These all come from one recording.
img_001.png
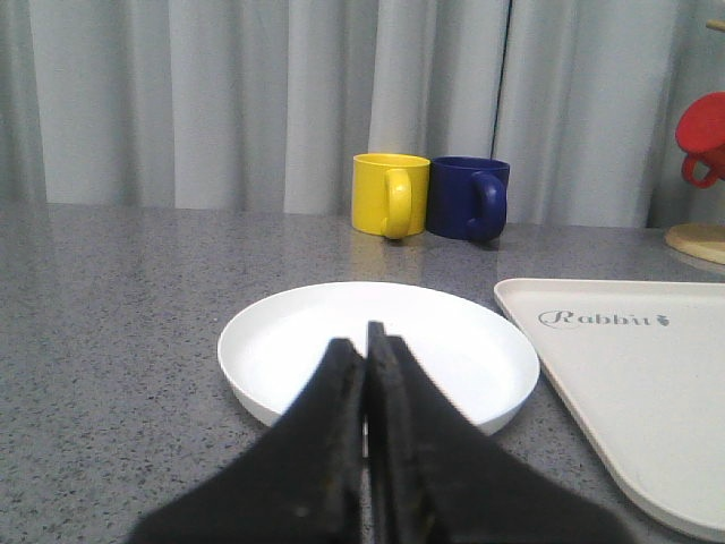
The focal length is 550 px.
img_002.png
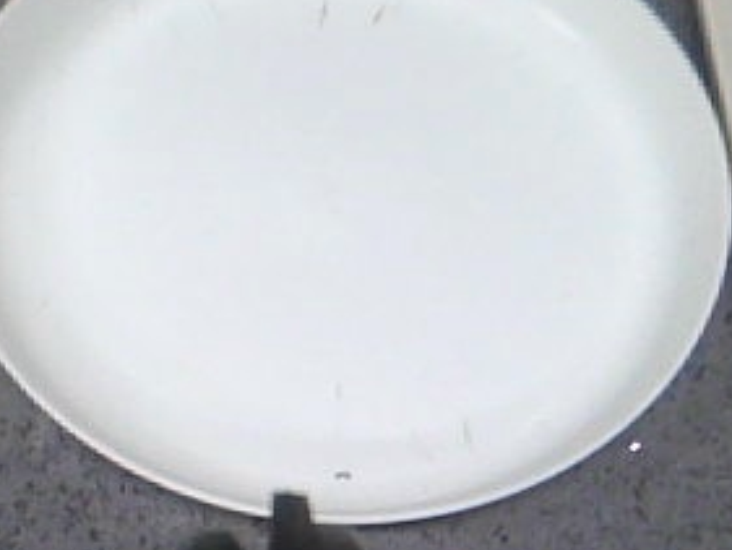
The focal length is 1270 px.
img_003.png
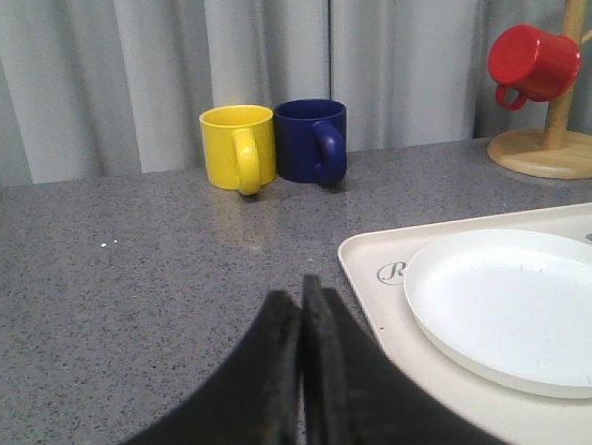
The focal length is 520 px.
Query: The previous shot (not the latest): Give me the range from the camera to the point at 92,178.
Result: The range from the camera to the point at 92,178 is 0.316 m.
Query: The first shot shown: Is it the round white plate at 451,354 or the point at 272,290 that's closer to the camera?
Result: Looking at the round white plate at 451,354 and the point at 272,290, what sits nearer the lens is the round white plate at 451,354.
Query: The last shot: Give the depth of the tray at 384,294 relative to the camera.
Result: The tray at 384,294 is at a depth of 0.432 m.
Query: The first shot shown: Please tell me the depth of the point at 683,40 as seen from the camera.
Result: Measured from the camera, the point at 683,40 is 0.644 m away.
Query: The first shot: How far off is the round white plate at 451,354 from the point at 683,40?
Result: The actual distance between the point at 683,40 and the round white plate at 451,354 is close to 0.523 m.
